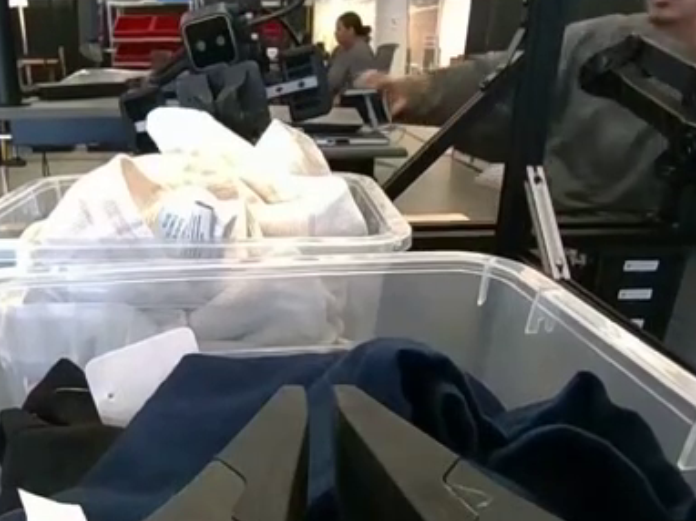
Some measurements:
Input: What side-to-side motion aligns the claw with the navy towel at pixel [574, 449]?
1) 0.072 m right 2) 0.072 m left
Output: 1)
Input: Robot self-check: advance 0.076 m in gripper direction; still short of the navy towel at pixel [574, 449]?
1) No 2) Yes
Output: 1)
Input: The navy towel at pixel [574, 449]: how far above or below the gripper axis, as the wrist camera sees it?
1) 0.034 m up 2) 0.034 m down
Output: 2)
